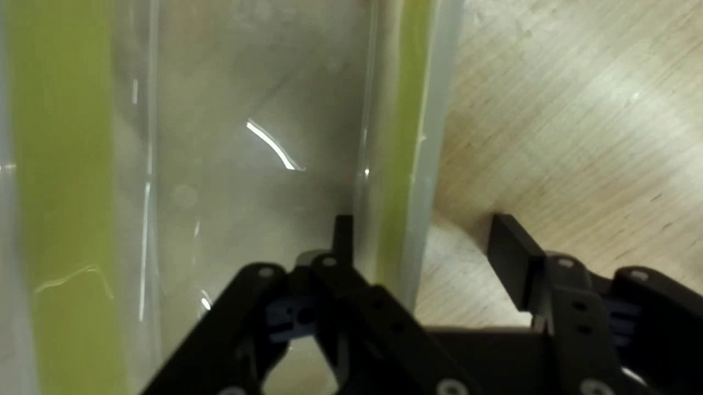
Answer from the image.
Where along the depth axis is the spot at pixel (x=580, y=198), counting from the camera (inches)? Around 6.4 inches.
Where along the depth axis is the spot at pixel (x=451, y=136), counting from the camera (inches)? Around 6.3 inches.
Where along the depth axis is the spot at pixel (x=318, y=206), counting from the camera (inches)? Around 6.7 inches.
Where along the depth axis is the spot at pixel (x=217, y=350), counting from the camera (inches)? Around 3.4 inches.
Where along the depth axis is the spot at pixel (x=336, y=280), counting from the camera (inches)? Around 4.5 inches.
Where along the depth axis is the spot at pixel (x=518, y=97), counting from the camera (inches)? Around 6.1 inches.
